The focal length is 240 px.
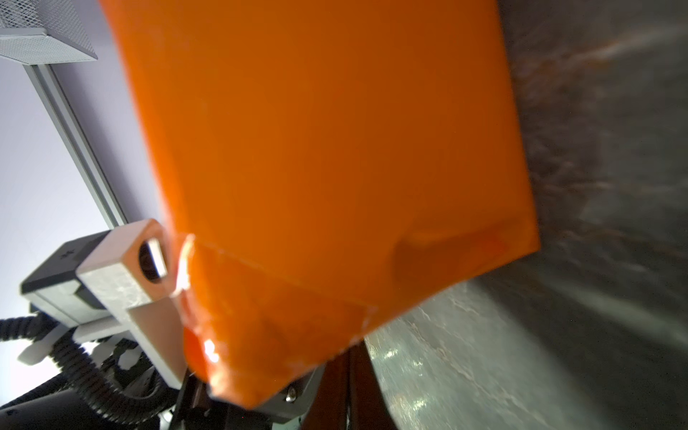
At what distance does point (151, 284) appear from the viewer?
0.382 feet

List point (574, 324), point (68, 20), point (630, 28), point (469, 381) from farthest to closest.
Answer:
point (68, 20) → point (469, 381) → point (574, 324) → point (630, 28)

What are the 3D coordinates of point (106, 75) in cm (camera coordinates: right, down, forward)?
(-48.0, -24.5, 47.9)

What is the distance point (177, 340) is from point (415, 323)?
0.449 ft

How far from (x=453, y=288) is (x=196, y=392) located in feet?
0.481

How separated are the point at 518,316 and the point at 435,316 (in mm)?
51

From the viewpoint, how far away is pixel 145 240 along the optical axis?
0.395 ft

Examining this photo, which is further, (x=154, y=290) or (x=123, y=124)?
(x=123, y=124)

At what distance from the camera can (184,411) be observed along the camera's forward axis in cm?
12.7

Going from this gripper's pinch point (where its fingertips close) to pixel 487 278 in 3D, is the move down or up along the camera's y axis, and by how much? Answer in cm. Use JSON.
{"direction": "up", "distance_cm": 2.8}

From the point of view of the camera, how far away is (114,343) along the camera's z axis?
0.453 ft

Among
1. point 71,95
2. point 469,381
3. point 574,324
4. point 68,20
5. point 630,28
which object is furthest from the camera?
point 71,95

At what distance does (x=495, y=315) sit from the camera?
84mm

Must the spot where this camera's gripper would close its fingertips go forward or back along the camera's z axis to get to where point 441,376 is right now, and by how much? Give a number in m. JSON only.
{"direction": "forward", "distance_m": 0.037}

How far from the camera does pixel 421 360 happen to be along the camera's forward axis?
0.497ft

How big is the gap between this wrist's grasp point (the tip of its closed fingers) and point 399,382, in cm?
14.9

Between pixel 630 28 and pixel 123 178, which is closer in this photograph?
pixel 630 28

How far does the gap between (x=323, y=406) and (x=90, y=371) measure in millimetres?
141

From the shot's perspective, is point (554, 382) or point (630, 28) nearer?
point (630, 28)

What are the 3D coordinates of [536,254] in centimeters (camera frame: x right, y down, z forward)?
(5.0, 1.2, 6.4)

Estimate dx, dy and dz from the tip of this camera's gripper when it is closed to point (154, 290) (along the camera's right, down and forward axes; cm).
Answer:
(-9.3, -1.2, 2.3)

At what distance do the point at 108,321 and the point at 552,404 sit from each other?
0.180 m

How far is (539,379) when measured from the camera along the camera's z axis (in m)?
0.073

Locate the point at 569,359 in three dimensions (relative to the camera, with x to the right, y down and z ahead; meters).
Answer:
(0.058, 0.038, 0.063)

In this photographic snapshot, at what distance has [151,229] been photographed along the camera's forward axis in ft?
0.415

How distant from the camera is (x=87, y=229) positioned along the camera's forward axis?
0.520 m

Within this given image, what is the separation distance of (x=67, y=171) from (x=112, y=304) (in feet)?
1.980
